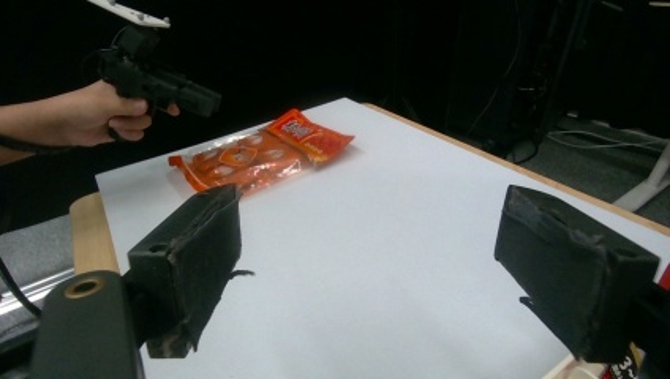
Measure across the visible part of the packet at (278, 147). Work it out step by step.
Physical size ≈ 24.6 cm
Edges: (189, 182), (329, 128)
Size in pixels = √((329 − 189)² + (182 − 128)²) = 150 px
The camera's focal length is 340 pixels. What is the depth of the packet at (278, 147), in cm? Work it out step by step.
Distance = focal length × physical size ÷ size in pixels = 340 × 24.6 ÷ 150 = 55.8 cm
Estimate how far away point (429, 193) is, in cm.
45.9
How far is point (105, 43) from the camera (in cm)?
100.5
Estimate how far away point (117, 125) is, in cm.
42.9
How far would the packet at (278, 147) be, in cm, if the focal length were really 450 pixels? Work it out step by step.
Distance = focal length × physical size ÷ size in pixels = 450 × 24.6 ÷ 150 = 73.8 cm
